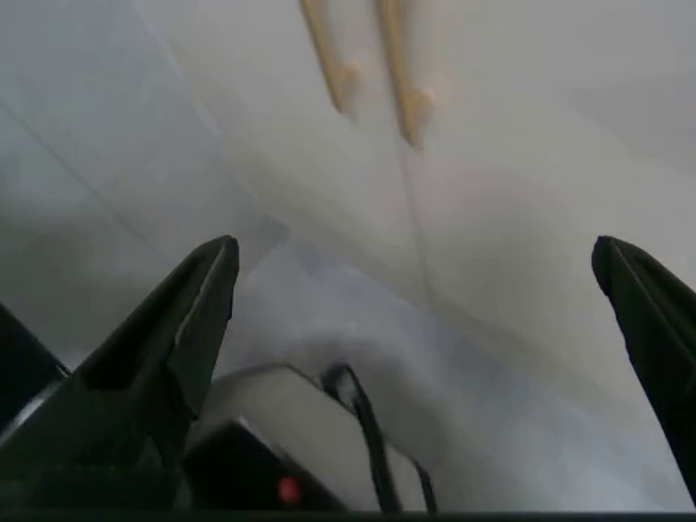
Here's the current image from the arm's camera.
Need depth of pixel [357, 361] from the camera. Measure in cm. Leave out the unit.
92.1
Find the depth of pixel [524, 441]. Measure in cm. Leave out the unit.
74.8
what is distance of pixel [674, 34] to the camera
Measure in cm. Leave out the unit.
19.8
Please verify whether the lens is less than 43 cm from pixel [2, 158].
No.
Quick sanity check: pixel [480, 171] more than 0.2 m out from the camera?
Yes.
